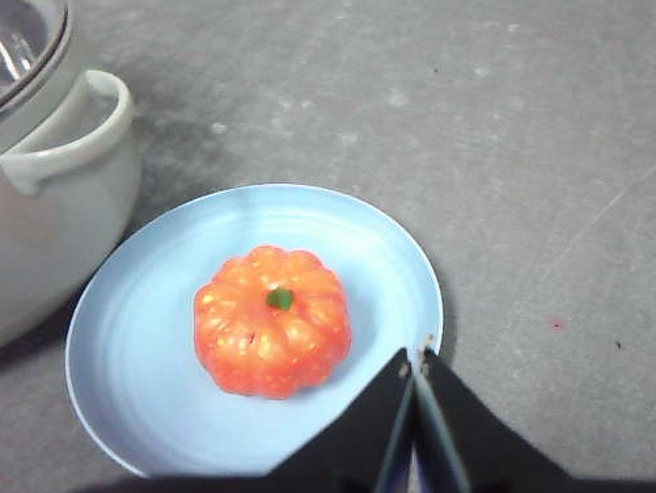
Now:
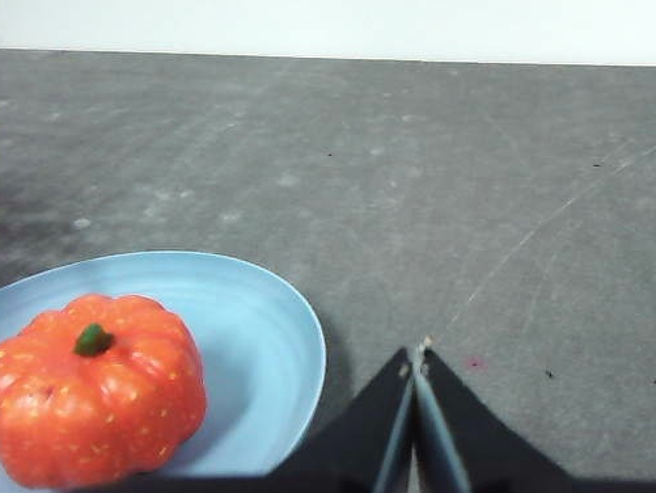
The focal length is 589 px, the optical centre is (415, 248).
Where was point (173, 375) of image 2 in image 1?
[336, 329]
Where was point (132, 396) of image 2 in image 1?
[311, 346]
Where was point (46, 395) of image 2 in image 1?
[250, 339]
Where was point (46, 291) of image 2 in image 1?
[209, 212]
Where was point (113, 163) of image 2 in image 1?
[235, 56]
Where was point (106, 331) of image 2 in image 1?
[288, 289]
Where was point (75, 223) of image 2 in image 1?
[212, 127]
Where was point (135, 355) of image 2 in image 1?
[310, 312]
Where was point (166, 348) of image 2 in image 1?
[332, 307]
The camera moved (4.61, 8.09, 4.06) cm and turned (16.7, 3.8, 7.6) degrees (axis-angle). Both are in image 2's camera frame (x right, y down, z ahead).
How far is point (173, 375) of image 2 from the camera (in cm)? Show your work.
In image 1: (336, 329)
Lens distortion: small
Without the rotation = (336, 329) rotated by (-16.7, -3.8, -7.6) degrees = (311, 532)
Parallax in y = 532 - 375 = 157 px
Pixels from centre = 532 - 248 = 284 px
Depth = (focal length * move down - pixels from centre * move ahead) / parallax = (589 * 8.09 - 284 * 4.06) / 157 = (4765.01 - 1153.04) / 157 = 3611.97 / 157 = 23.0 cm
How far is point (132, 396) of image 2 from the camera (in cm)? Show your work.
In image 1: (311, 346)
Lens distortion: small
Without the rotation = (311, 346) rotated by (-16.7, -3.8, -7.6) degrees = (285, 558)
Parallax in y = 558 - 396 = 162 px
Pixels from centre = 558 - 248 = 310 px
Depth = (focal length * move down - pixels from centre * move ahead) / parallax = (589 * 8.09 - 310 * 4.06) / 162 = (4765.01 - 1258.6) / 162 = 3506.41 / 162 = 21.6 cm
